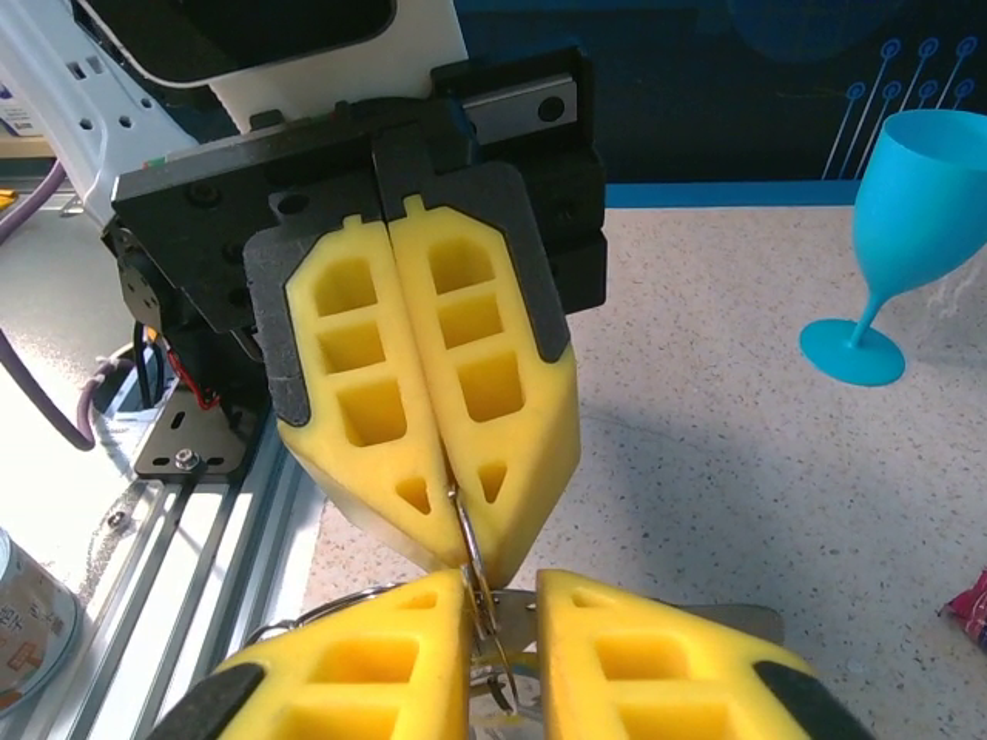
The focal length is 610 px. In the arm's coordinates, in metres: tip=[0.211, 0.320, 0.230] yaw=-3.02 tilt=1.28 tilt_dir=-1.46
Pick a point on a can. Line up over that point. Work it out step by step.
Can: at (39, 609)
Going straight down, the gripper lands at: (504, 600)
Offset right in the image ~ -0.216 m
Offset up in the image ~ 0.088 m
Image right, in the arm's axes = (cos(yaw), sin(yaw)) = (cos(-3.02), sin(-3.02)) = (-0.993, -0.121)
Image up, in the arm's axes = (-sin(yaw), cos(yaw)) = (0.121, -0.993)
Move = offset right * image right + offset up * image up = -0.216 * (-0.993, -0.121) + 0.088 * (0.121, -0.993) = (0.225, -0.061) m
Target = tip + move = (0.211, 0.320) + (0.225, -0.061) = (0.436, 0.259) m
Length of the move = sqrt(0.225**2 + (-0.061)**2) = 0.233 m
Lined up to begin with (within 0.02 m)? 0.233 >= 0.02, so no
